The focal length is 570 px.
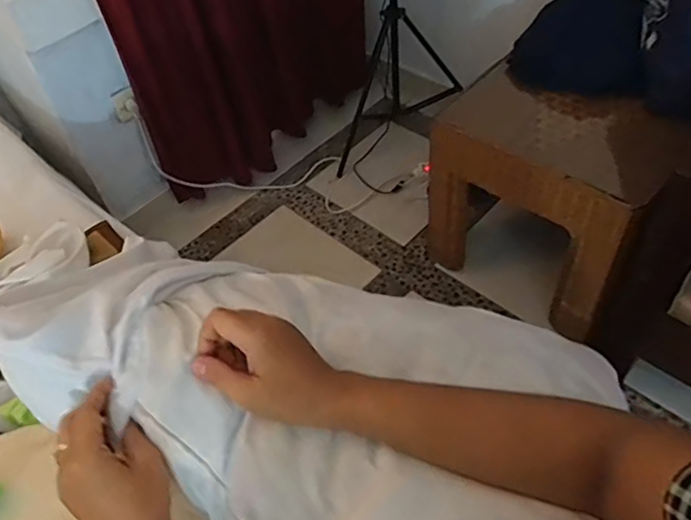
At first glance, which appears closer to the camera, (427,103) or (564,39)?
(564,39)

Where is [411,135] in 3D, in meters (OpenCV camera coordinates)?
(0.212, -0.407, 1.857)

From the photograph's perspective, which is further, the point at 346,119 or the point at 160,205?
the point at 346,119

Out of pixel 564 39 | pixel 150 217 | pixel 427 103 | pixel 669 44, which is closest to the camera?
pixel 669 44

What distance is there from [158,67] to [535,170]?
0.99 m

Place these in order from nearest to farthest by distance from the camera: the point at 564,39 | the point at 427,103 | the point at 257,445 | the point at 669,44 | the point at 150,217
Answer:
1. the point at 257,445
2. the point at 669,44
3. the point at 564,39
4. the point at 150,217
5. the point at 427,103

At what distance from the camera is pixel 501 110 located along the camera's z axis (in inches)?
50.97

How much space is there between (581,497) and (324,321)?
25.6 centimetres

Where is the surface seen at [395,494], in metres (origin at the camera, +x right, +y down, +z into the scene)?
(0.036, 0.174, 0.444)

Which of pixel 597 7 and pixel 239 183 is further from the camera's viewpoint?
pixel 239 183

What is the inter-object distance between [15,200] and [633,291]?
1146 mm

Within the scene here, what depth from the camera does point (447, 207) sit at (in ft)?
4.53

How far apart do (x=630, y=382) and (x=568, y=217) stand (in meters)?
0.43

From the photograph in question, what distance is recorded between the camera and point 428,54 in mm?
1763

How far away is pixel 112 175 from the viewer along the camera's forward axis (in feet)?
5.22

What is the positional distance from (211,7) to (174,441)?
1.29 meters

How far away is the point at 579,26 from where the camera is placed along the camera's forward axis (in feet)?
4.41

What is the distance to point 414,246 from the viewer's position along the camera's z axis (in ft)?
5.28

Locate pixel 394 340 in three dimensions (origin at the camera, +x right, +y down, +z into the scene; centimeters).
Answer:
(4.6, 7.6, 56.2)

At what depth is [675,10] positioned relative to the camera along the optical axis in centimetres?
105.3

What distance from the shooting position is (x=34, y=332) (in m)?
0.48

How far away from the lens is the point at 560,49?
140.2cm

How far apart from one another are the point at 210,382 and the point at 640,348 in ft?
3.02
